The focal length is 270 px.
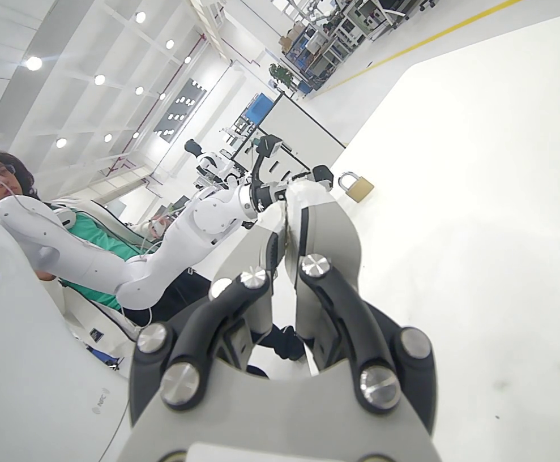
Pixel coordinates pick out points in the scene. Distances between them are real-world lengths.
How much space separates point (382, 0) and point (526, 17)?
12.863ft

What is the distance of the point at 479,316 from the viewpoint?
0.236m

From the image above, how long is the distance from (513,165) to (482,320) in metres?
0.175

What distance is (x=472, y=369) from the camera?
0.219m

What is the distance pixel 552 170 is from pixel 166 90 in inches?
276.33

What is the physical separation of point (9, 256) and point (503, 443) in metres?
0.578

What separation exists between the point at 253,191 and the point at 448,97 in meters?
0.388

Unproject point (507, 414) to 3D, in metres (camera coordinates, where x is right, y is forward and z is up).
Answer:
(0.153, 0.185, -0.124)

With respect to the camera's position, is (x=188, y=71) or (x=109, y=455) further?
(x=188, y=71)

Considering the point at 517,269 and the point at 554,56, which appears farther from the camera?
the point at 554,56

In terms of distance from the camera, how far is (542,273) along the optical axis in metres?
0.211

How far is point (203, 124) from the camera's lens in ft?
19.760

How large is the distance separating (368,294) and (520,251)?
0.174 metres

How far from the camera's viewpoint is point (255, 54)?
5.677 meters

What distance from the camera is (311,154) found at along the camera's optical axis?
2450 millimetres

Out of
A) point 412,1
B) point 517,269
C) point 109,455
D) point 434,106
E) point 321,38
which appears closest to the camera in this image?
point 517,269

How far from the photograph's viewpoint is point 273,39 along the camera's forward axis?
5011 mm

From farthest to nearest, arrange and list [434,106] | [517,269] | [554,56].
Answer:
1. [434,106]
2. [554,56]
3. [517,269]

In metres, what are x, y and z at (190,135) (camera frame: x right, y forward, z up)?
(-2.106, 6.076, 2.289)

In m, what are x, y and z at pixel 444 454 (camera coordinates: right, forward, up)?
(0.120, 0.203, -0.163)

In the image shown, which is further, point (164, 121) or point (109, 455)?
point (164, 121)

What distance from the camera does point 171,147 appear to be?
6076 millimetres

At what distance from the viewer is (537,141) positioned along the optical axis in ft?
0.891
